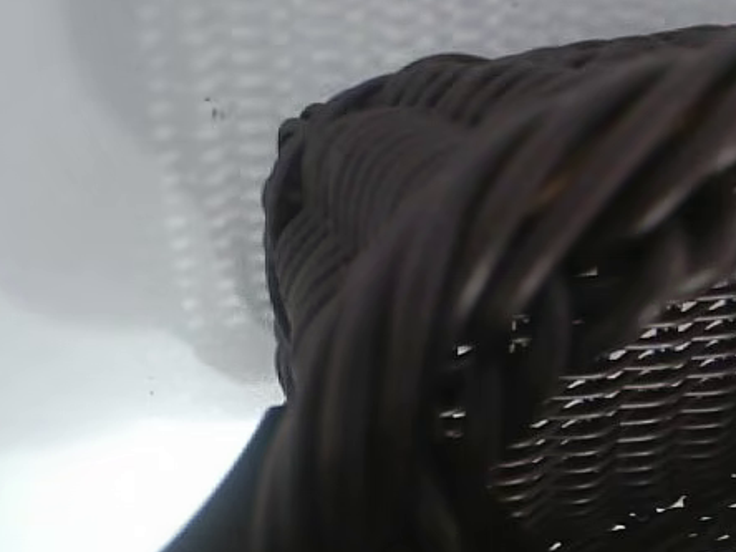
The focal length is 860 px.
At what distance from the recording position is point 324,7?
21.6cm

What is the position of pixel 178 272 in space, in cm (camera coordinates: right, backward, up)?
(-5.1, -23.0, 0.1)

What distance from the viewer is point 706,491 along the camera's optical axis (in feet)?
0.815

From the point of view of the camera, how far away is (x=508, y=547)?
8.6cm

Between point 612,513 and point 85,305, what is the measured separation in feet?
0.505

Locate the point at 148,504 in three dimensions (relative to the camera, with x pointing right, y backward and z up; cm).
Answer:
(-6.5, -25.6, -6.8)

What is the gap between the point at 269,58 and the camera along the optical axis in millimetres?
216

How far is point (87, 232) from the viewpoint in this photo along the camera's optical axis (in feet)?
0.709

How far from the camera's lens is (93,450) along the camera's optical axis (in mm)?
241

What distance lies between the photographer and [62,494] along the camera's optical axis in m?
0.243

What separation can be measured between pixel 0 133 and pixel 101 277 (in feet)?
0.144

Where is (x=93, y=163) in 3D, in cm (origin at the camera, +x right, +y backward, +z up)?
(-6.7, -21.0, 2.8)

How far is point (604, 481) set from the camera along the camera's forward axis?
0.235 m

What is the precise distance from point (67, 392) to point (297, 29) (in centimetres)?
11.4

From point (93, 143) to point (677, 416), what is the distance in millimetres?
169

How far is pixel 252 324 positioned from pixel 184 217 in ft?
0.124

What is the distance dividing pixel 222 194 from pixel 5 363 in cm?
7.1

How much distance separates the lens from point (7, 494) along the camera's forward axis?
23.6 cm
